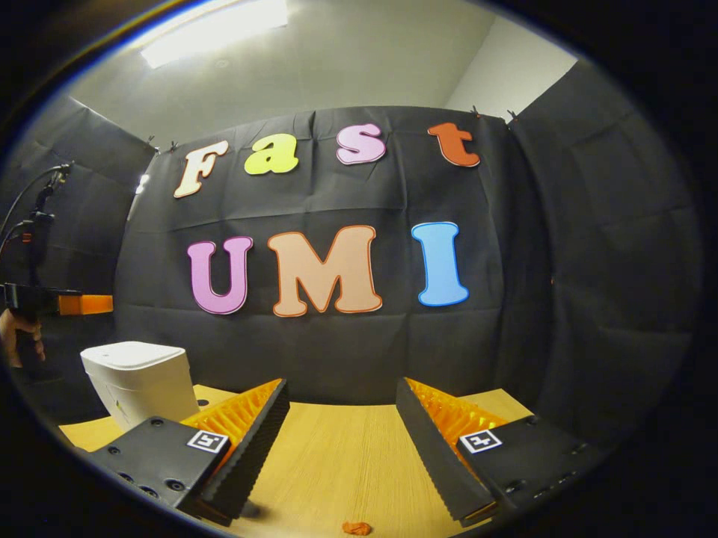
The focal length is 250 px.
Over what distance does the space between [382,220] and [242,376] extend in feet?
2.309

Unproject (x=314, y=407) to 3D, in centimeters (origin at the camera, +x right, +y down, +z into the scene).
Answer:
(-11.9, 43.8, 58.1)

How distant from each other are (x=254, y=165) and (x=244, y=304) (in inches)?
23.73

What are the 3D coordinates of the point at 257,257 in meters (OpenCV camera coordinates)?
(-0.312, -0.047, 0.721)

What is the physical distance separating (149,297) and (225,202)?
50.4 cm

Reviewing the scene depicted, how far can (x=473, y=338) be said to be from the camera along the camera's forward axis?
2.019ft

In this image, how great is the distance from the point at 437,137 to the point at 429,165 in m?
0.189

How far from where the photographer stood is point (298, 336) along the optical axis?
66.1cm

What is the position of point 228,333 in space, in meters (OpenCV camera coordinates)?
(-0.412, 0.225, 0.677)

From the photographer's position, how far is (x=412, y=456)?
0.333m

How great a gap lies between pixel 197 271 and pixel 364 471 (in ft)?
2.703

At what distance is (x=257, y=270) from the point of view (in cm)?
71.1

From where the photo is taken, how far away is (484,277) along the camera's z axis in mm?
649

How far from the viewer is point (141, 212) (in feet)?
2.304

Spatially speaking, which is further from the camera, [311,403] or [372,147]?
[372,147]

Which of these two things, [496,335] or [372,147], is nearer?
[496,335]

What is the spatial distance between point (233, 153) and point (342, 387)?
1.090 m

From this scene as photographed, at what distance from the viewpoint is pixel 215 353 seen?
2.187ft

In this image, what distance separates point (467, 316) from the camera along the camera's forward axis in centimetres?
63.0

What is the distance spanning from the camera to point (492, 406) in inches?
19.54
